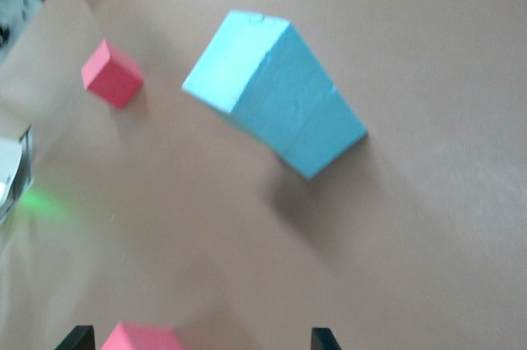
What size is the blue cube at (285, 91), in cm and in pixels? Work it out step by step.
Real size ≈ 12.8 cm
Opposite edges: (212, 38), (354, 141)
Apparent size = sqrt((354 - 212)^2 + (141 - 38)^2) = 175 px
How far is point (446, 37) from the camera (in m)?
0.269
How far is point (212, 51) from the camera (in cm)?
23.9
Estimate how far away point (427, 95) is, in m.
0.262
